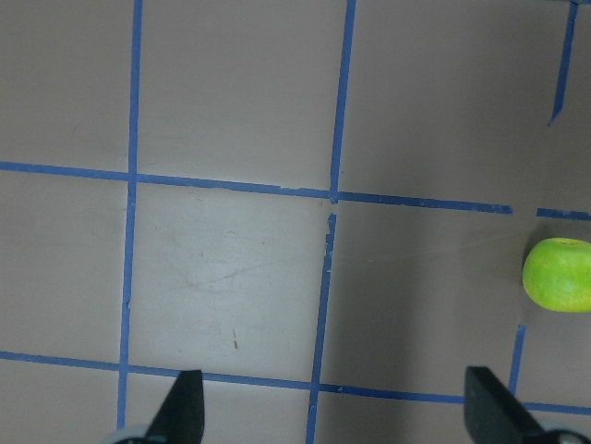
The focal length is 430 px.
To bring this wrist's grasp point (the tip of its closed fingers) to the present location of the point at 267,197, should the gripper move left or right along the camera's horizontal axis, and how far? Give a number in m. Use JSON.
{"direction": "left", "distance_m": 0.049}

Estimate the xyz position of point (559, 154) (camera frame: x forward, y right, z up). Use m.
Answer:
(0.488, 0.298, 0.080)

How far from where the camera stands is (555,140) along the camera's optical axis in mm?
486

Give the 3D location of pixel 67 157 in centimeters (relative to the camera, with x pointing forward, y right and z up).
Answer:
(50.7, -27.2, 7.8)

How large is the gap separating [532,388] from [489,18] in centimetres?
43.8

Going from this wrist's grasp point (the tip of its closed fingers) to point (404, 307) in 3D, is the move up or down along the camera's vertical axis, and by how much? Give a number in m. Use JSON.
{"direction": "down", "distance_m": 0.043}

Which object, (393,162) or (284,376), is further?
(284,376)

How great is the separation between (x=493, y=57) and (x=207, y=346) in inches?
18.70

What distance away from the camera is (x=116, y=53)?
0.490 meters

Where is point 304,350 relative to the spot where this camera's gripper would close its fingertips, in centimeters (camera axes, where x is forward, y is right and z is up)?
(36.7, -0.5, -9.8)

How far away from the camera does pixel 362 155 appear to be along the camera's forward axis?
496mm

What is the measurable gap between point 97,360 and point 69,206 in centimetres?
19.4

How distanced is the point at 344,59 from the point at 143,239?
315mm

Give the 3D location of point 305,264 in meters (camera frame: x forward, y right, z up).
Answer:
(0.514, 0.009, -0.048)

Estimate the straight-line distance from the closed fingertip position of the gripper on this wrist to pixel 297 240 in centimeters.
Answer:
35.2

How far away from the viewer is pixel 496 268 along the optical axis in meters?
0.507

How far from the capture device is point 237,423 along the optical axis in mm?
541

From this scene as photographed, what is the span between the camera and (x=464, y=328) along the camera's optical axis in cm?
51.7

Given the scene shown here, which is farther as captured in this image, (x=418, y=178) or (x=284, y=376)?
(x=284, y=376)

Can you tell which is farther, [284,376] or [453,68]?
[284,376]

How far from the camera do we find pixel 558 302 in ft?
1.463

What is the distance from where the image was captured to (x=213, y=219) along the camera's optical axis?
0.511 m

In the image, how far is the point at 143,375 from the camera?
0.537 metres

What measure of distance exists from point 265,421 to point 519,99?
0.489 meters

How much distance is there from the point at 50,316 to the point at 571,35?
0.694 meters
